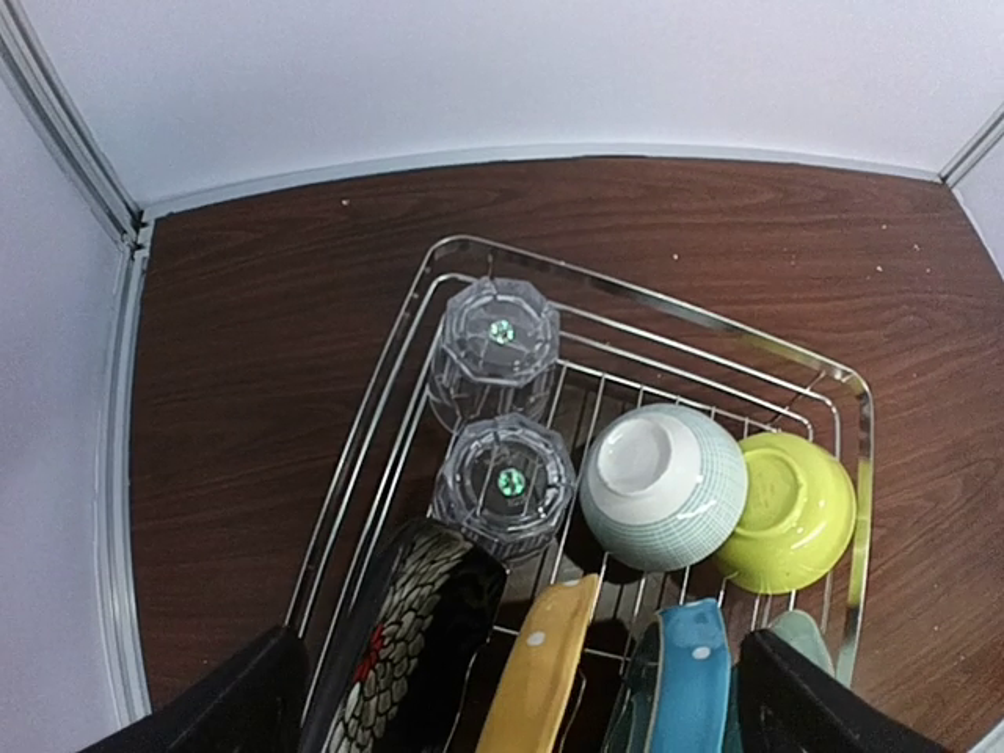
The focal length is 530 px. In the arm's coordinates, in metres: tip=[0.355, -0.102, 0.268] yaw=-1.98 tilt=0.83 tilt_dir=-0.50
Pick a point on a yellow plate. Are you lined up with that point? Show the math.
Yellow plate: pixel (538, 678)
Going straight down, the gripper lands at: (480, 624)
Gap right in the picture ≈ 0.015 m
Gap up in the picture ≈ -0.014 m
Picture right, in the arm's axes = (cos(yaw), sin(yaw)) = (cos(-1.98), sin(-1.98)) = (-0.398, -0.917)
Picture up, in the arm's axes = (-sin(yaw), cos(yaw)) = (0.917, -0.398)
Move = gap right × picture right + gap up × picture up = 0.015 × (-0.398, -0.917) + (-0.014) × (0.917, -0.398) = (-0.019, -0.008) m
Target = tip + move = (0.355, -0.102) + (-0.019, -0.008) = (0.336, -0.110) m
Distance to move = √((-0.019)² + (-0.008)²) = 0.021 m
Lined up (within 0.02 m)? 0.021 ≥ 0.02, so no
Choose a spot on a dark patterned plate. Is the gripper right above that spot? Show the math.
Dark patterned plate: pixel (433, 565)
Going straight down, the gripper lands at: (480, 624)
Gap right in the picture ≈ -0.022 m
Gap up in the picture ≈ 0.026 m
Picture right, in the arm's axes = (cos(yaw), sin(yaw)) = (cos(-1.98), sin(-1.98)) = (-0.398, -0.917)
Picture up, in the arm's axes = (-sin(yaw), cos(yaw)) = (0.917, -0.398)
Move = gap right × picture right + gap up × picture up = -0.022 × (-0.398, -0.917) + 0.026 × (0.917, -0.398) = (0.033, 0.010) m
Target = tip + move = (0.355, -0.102) + (0.033, 0.010) = (0.388, -0.092) m
Distance to move = √(0.033² + 0.010²) = 0.034 m
Lined up (within 0.02 m)? 0.034 ≥ 0.02, so no
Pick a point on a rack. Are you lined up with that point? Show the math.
Rack: pixel (639, 345)
Going straight down, the gripper lands at: (480, 624)
Gap right in the picture ≈ 0.122 m
Gap up in the picture ≈ 0.215 m
Picture right, in the arm's axes = (cos(yaw), sin(yaw)) = (cos(-1.98), sin(-1.98)) = (-0.398, -0.917)
Picture up, in the arm's axes = (-sin(yaw), cos(yaw)) = (0.917, -0.398)
Move = gap right × picture right + gap up × picture up = 0.122 × (-0.398, -0.917) + 0.215 × (0.917, -0.398) = (0.149, -0.197) m
Target = tip + move = (0.355, -0.102) + (0.149, -0.197) = (0.504, -0.299) m
Distance to move = √(0.149² + (-0.197)²) = 0.247 m
Lined up (within 0.02 m)? 0.247 ≥ 0.02, so no
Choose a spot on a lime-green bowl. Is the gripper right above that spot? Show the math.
Lime-green bowl: pixel (793, 532)
Going straight down, the gripper lands at: (480, 624)
Gap right in the picture ≈ 0.179 m
Gap up in the picture ≈ 0.047 m
Picture right, in the arm's axes = (cos(yaw), sin(yaw)) = (cos(-1.98), sin(-1.98)) = (-0.398, -0.917)
Picture up, in the arm's axes = (-sin(yaw), cos(yaw)) = (0.917, -0.398)
Move = gap right × picture right + gap up × picture up = 0.179 × (-0.398, -0.917) + 0.047 × (0.917, -0.398) = (-0.028, -0.183) m
Target = tip + move = (0.355, -0.102) + (-0.028, -0.183) = (0.327, -0.285) m
Distance to move = √((-0.028)² + (-0.183)²) = 0.185 m
Lined up (within 0.02 m)? 0.185 ≥ 0.02, so no
